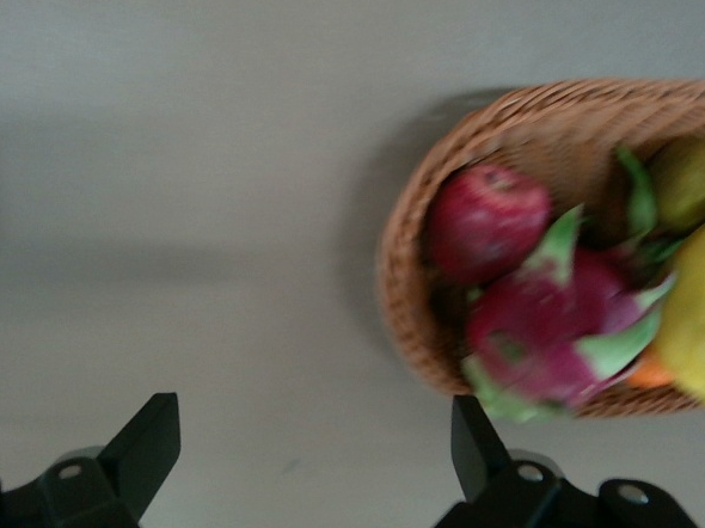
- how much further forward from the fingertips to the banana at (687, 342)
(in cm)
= 13.2
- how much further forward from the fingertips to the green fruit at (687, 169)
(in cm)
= 15.6
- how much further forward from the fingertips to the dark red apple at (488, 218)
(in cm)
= 12.6
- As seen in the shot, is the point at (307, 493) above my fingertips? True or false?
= False
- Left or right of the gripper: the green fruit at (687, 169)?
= right
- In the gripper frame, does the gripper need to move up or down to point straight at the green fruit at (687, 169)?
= up
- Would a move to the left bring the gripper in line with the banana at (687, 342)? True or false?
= False
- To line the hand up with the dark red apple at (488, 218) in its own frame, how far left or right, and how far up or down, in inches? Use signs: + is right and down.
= [3.9, -2.7]
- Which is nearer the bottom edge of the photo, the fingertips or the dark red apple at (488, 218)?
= The fingertips
